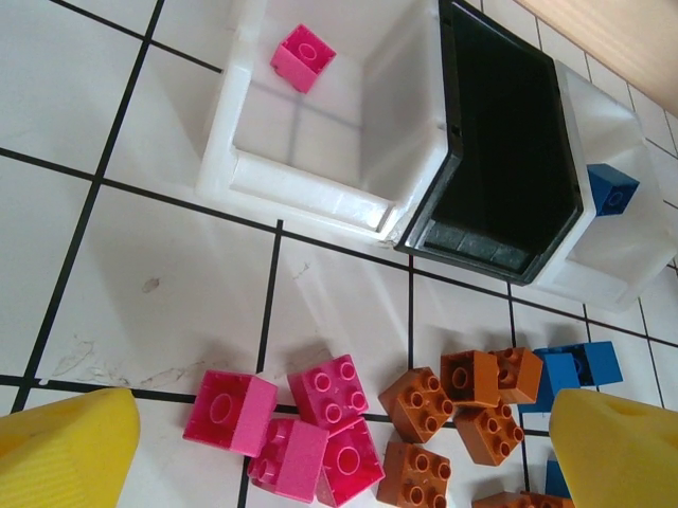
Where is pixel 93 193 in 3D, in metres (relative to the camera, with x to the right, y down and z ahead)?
(-0.123, -0.032, 0.210)

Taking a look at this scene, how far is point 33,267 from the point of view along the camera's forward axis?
0.187 m

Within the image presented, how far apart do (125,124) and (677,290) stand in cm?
58.3

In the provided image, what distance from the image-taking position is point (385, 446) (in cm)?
24.3

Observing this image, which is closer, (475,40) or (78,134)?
(78,134)

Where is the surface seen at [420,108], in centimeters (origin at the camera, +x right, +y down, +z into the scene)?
(4.9, -8.8, 24.9)

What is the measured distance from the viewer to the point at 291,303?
9.59 inches

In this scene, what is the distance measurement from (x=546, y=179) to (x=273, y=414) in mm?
247

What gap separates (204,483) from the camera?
0.633ft

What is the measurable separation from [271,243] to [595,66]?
57.7cm

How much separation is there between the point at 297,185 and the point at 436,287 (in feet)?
0.450

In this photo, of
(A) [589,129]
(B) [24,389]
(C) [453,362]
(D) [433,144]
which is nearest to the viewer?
(B) [24,389]

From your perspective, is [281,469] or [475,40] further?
[475,40]

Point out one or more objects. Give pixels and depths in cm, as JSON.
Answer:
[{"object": "tabletop", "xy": [160, 266], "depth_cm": 21.4}]

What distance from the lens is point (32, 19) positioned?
0.222 meters

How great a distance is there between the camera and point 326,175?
28.4cm

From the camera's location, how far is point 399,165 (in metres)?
0.251

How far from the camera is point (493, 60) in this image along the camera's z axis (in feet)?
1.069
